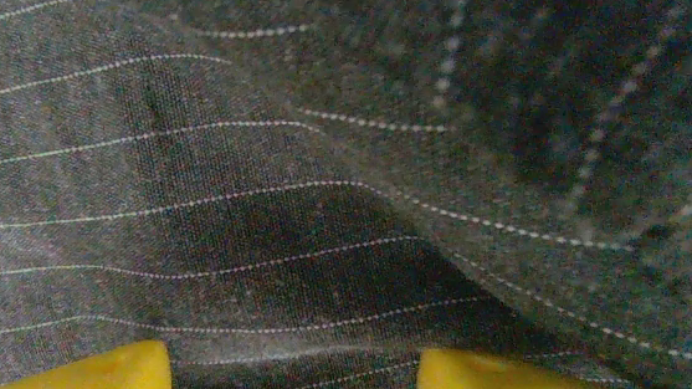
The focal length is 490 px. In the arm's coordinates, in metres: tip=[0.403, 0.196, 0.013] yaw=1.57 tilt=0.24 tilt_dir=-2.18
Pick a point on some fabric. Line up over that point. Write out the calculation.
Fabric: pixel (270, 250)
Where the gripper would land: (300, 355)
Offset right in the picture ≈ -0.006 m
Offset up in the picture ≈ 0.022 m
Picture right, in the arm's axes = (cos(yaw), sin(yaw)) = (cos(1.57), sin(1.57)) = (0.001, 1.000)
Picture up, in the arm's axes = (-sin(yaw), cos(yaw)) = (-1.000, 0.001)
Move = offset right × picture right + offset up × picture up = -0.006 × (0.001, 1.000) + 0.022 × (-1.000, 0.001) = (-0.022, -0.006) m
Target = tip + move = (0.403, 0.196) + (-0.022, -0.006) = (0.381, 0.190) m
Length of the move = √((-0.022)² + (-0.006)²) = 0.023 m
Already lined up (within 0.02 m)? 0.023 ≥ 0.02, so no
